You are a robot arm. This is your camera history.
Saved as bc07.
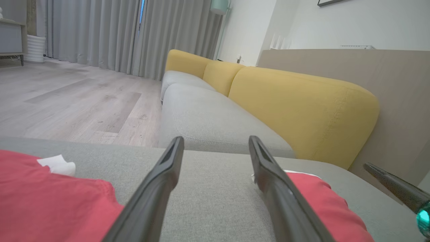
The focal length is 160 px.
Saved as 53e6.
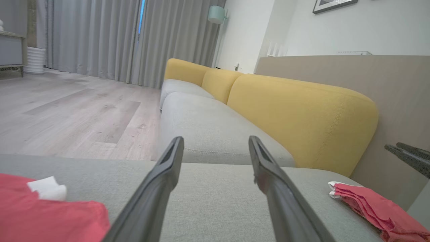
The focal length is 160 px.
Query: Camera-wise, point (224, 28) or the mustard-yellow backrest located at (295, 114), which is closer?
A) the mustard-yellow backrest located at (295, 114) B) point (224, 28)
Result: A
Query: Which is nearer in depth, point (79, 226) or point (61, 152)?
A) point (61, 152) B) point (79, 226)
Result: B
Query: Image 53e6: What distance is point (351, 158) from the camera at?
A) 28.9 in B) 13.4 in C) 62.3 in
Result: A
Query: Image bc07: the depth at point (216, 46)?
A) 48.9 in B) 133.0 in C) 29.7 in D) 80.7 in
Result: B
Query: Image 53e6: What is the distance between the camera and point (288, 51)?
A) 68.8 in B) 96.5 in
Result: A
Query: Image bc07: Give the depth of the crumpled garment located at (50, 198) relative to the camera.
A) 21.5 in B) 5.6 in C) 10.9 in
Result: B
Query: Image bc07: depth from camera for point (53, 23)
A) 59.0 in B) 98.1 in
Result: B
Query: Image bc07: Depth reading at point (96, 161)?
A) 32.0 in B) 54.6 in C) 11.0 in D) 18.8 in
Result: C
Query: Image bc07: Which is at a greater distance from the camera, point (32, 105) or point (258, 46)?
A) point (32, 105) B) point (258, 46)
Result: B
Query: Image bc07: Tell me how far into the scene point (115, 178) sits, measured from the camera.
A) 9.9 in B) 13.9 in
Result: A
